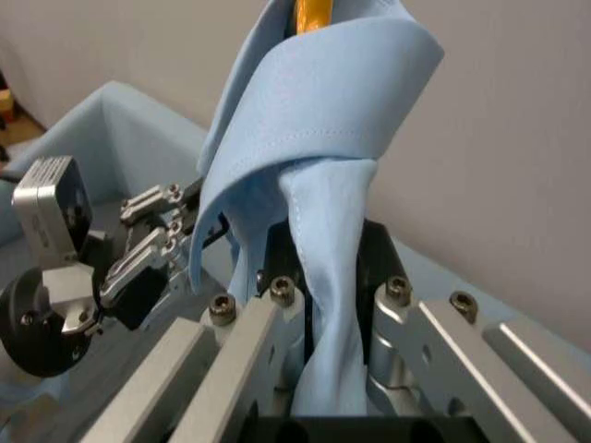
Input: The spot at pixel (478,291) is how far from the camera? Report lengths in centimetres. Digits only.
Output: 62.6
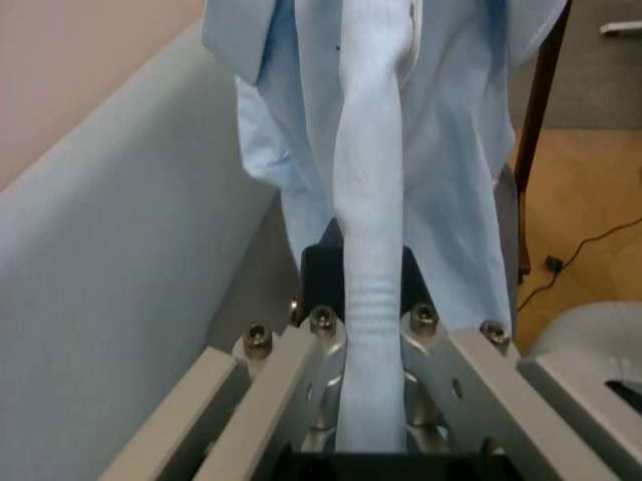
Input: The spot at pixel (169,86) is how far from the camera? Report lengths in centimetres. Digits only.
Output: 66.3
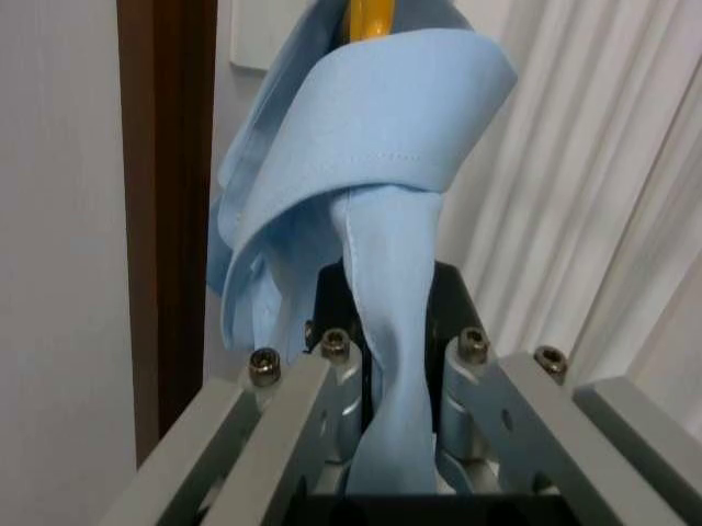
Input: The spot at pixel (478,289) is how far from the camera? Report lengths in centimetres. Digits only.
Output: 50.7
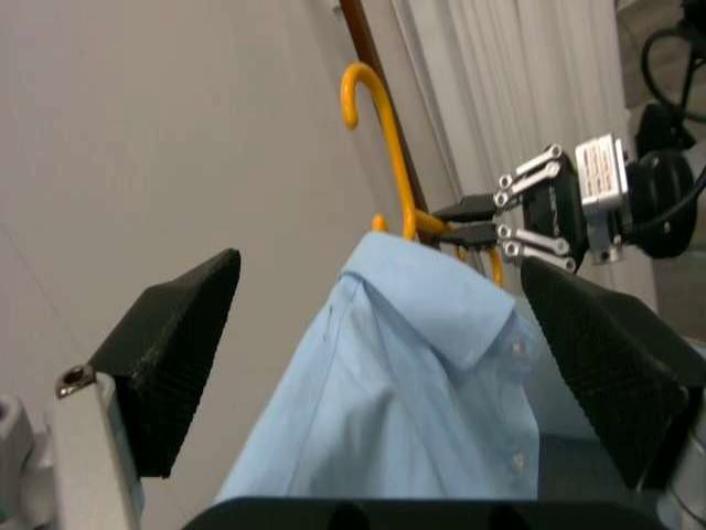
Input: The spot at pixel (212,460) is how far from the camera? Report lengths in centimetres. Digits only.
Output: 64.9
